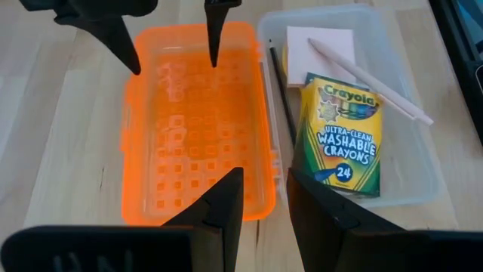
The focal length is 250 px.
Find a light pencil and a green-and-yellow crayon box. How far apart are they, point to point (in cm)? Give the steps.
Light pencil: pixel (370, 78), depth ≈ 23.6 cm
Green-and-yellow crayon box: pixel (343, 131), depth ≈ 21.4 cm
Offset in the image plane ≈ 6.3 cm
Depth offset = 23.6 - 21.4 = 2.2 cm
Straight-line distance = sqrt(offset in the image plane^2 + depth offset^2) = sqrt(6.3^2 + 2.2^2) = 6.7 cm
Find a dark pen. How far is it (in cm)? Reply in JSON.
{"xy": [281, 91], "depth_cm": 27.2}
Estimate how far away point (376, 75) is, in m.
0.273
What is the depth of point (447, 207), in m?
0.225
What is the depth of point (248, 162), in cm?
24.7
